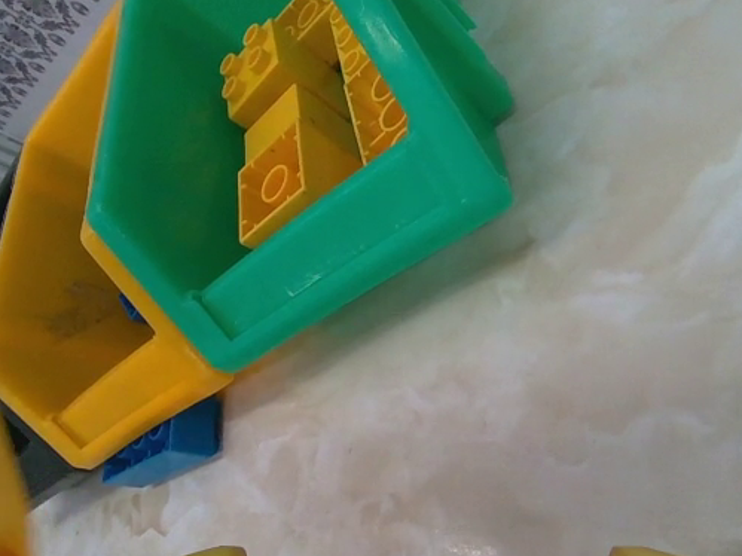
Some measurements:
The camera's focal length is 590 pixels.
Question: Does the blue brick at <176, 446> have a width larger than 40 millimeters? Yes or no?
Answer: no

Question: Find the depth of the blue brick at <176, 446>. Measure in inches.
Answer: 9 inches

